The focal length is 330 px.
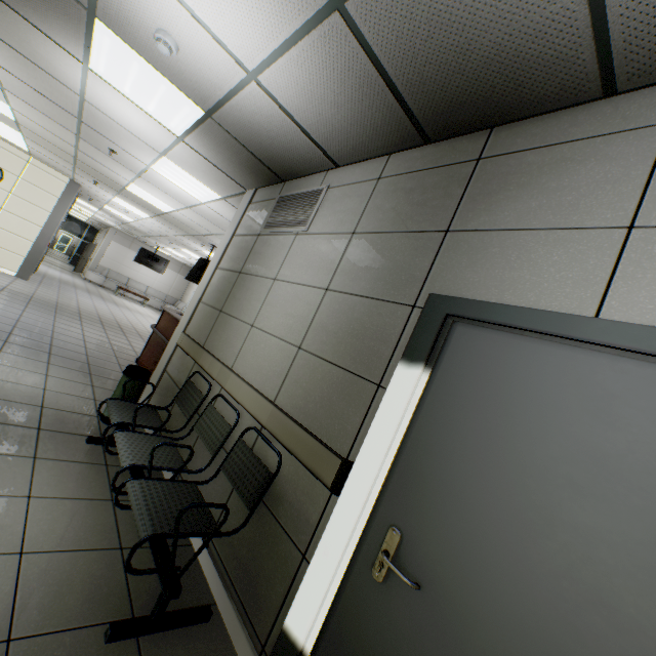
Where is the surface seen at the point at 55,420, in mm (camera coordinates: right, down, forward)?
(-2617, 892, 3154)

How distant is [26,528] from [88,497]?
46 cm

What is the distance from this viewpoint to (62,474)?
2484 mm

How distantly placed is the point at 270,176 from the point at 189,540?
144 inches

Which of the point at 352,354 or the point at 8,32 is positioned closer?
the point at 352,354

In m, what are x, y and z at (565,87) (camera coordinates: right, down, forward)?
(1.14, -1.16, 1.58)

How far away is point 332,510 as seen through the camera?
1.72 meters

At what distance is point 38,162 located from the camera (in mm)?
9375

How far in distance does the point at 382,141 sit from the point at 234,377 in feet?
7.33

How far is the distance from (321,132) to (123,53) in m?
1.91

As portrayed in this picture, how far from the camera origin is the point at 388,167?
254 cm

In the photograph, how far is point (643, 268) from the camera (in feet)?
3.98

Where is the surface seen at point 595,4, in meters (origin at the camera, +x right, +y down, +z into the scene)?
(1.03, -1.25, 1.27)

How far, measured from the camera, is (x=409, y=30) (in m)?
1.64

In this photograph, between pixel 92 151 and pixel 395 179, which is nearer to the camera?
pixel 395 179

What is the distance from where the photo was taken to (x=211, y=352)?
11.3 feet

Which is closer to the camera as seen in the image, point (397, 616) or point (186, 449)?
point (397, 616)

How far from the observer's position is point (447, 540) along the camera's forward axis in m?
1.29

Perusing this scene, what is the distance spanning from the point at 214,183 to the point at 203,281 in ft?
5.28

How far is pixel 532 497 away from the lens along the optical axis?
117 cm

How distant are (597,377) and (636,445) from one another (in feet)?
0.77

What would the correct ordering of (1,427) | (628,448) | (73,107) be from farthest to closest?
(73,107) > (1,427) > (628,448)

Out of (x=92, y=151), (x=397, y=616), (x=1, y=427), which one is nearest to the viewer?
(x=397, y=616)
